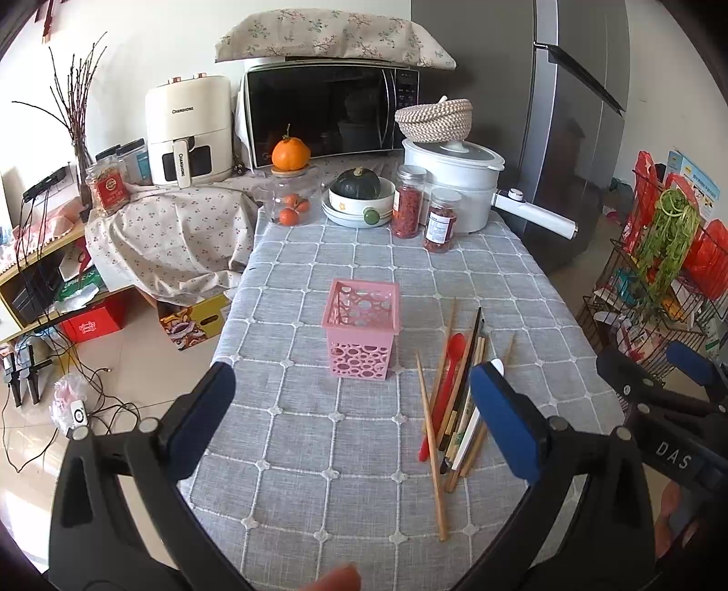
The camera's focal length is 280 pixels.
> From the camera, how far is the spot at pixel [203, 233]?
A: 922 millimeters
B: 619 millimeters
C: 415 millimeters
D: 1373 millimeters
B
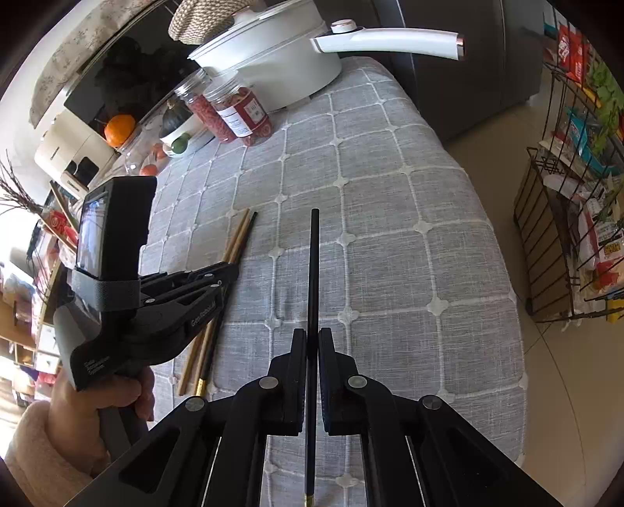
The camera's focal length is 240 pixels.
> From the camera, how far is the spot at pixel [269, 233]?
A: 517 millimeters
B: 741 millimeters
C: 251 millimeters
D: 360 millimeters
C
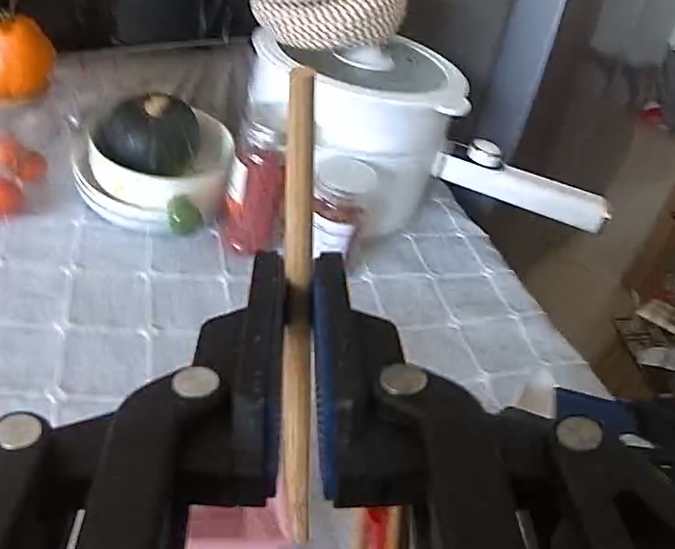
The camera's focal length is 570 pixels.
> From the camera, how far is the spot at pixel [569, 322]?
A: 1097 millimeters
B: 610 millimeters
A
